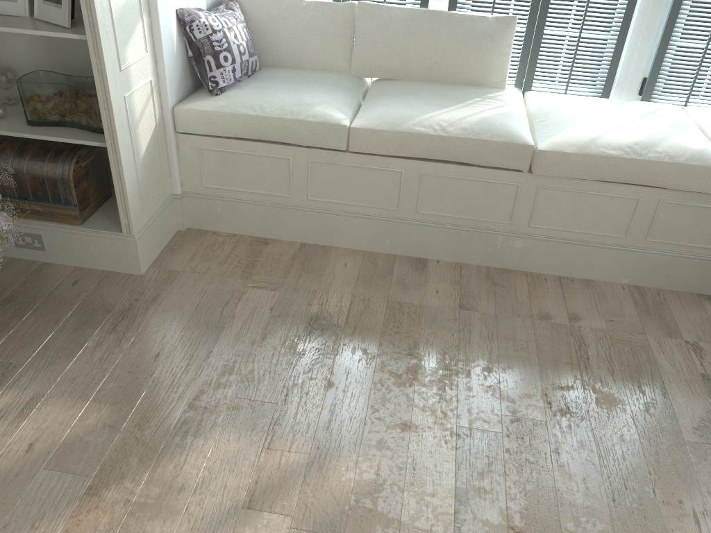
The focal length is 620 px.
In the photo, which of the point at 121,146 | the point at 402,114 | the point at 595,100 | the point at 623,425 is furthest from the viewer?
the point at 595,100

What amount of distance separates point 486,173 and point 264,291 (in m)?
1.08

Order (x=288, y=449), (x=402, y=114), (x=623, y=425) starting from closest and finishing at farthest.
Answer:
(x=288, y=449), (x=623, y=425), (x=402, y=114)

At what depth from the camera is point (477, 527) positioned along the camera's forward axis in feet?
5.75

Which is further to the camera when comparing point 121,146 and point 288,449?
point 121,146

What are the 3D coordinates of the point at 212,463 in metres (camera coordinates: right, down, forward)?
(-0.44, 0.60, 1.88)

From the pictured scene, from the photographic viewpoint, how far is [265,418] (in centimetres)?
204

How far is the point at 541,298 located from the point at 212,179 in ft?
5.21

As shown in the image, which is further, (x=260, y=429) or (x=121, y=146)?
(x=121, y=146)

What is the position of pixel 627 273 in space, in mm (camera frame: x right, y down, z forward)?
(1233, 33, 2793)

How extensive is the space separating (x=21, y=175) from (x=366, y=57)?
1.66m

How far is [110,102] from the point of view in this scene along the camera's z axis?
7.39 ft

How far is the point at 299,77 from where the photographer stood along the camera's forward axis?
300cm

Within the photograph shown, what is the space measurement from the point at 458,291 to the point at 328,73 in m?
1.26

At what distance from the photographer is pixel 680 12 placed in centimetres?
286

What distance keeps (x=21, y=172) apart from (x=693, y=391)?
2751 mm

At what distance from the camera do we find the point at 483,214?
2747mm

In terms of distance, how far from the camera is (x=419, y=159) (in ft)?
8.73

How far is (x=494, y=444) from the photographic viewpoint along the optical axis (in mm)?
2005

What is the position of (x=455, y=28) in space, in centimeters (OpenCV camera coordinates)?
(48, -114, 294)

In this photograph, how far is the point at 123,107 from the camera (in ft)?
7.70

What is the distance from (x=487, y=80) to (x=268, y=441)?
2.02m

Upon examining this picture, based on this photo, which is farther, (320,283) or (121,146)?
(320,283)
